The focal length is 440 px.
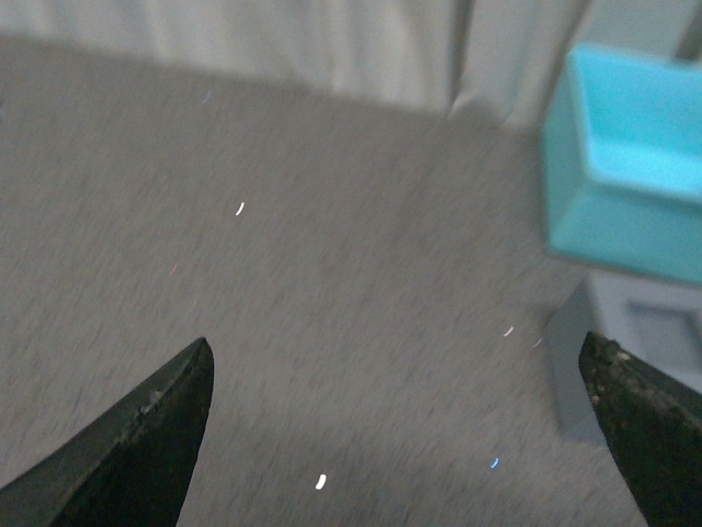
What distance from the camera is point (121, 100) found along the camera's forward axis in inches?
21.95

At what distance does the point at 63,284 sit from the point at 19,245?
7.0 centimetres

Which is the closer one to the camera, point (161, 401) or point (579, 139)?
point (161, 401)

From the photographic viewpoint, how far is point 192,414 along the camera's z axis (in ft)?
0.287

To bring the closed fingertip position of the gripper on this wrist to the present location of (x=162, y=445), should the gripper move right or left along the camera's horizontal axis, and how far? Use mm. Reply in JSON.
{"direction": "left", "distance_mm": 44}

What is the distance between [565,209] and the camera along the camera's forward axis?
0.394 meters

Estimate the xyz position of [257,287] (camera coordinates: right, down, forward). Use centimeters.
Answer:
(-8.1, 1.5, 38.4)

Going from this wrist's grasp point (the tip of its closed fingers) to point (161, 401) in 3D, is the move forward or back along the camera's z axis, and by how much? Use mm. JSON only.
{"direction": "back", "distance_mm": 25}

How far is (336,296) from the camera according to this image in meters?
0.382

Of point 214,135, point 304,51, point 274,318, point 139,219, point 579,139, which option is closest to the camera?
point 274,318

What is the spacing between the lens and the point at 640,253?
39.7 centimetres

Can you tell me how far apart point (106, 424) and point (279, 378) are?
26.7 centimetres

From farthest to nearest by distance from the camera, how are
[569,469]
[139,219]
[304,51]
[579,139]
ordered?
1. [304,51]
2. [139,219]
3. [579,139]
4. [569,469]

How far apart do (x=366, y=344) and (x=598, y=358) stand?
26.5 cm

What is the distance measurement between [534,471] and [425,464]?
0.250 ft

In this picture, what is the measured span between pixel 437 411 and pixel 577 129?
0.284 meters

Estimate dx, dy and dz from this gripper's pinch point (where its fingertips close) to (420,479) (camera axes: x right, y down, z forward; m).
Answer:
(0.037, 0.122, 0.191)

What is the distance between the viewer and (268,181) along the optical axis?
473mm

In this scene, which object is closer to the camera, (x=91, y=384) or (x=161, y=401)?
(x=161, y=401)

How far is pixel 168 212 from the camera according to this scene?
0.435m

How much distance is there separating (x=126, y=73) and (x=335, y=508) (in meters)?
0.612

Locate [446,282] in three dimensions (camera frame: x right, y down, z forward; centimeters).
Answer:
(8.8, 1.1, 39.9)

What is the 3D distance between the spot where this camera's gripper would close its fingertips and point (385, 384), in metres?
0.242

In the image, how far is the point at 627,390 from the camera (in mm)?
85

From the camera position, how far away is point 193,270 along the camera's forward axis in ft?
1.284

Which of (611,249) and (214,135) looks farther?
(214,135)

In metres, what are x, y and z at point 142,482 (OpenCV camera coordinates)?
(-0.034, 0.035, 0.072)
